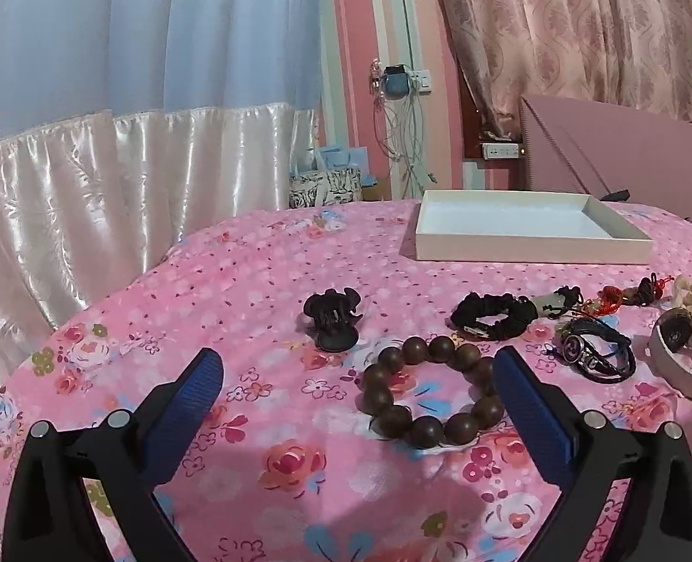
distance point [356, 16] and point [507, 126]
(Unit: centimeters) Return JSON.
=> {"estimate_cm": 71.6}
Is the distance from the camera to point [266, 201] smaller than the distance from the camera to point [507, 126]? Return JSON.
=> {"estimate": true}
depth check: point [356, 16] beyond point [407, 238]? Return JSON.
=> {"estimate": true}
Of point [295, 343] and point [372, 92], which one is farther from the camera? Return JSON.
=> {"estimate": "point [372, 92]"}
Please tell me the depth of point [473, 495] as seen from the camera. (Unit: centimeters) Return JSON.
=> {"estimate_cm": 12.4}
Tell me the distance between point [473, 495] and point [266, 201]. (Unit: centimeters) Return JSON.
=> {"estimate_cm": 70.8}
